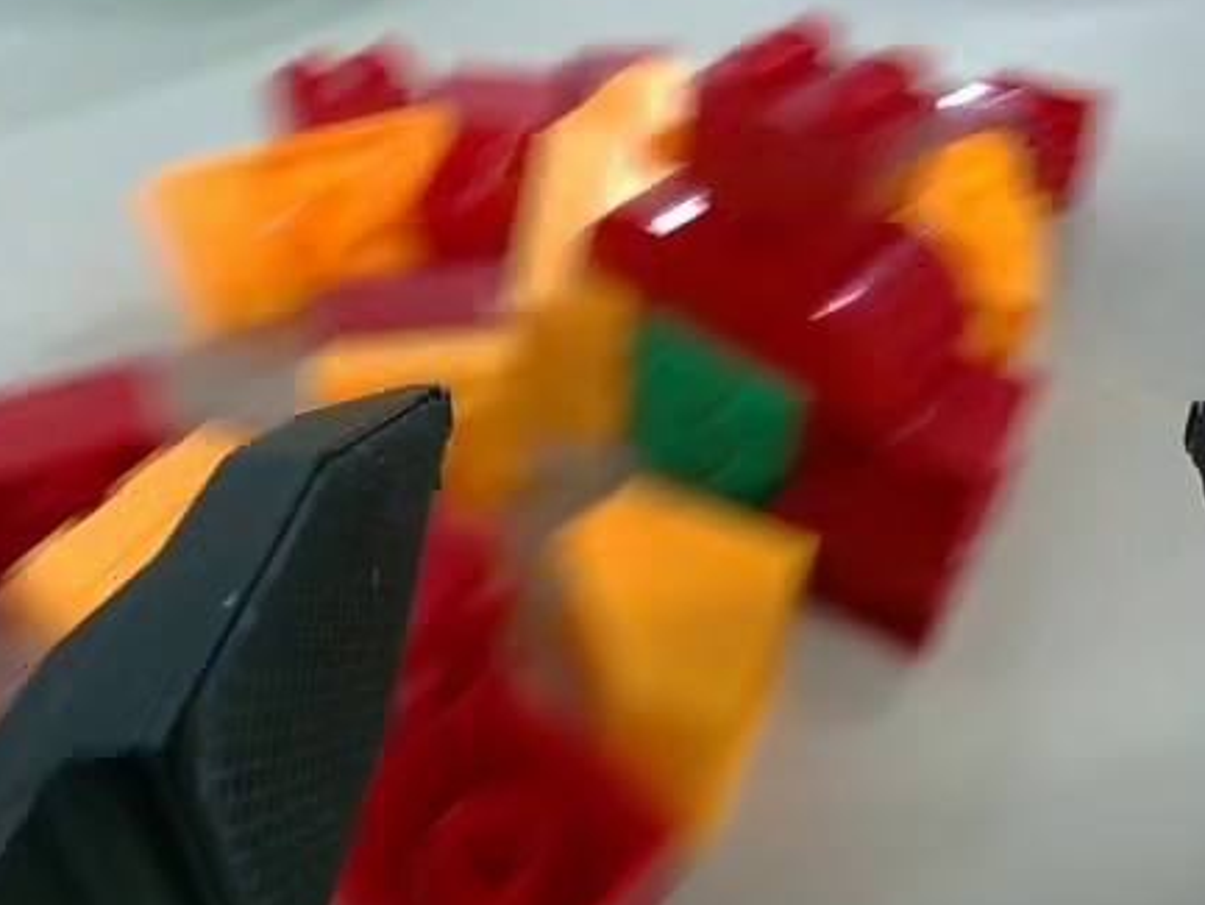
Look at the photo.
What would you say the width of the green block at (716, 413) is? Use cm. 2.9 cm.
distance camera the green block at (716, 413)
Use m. 0.171 m.
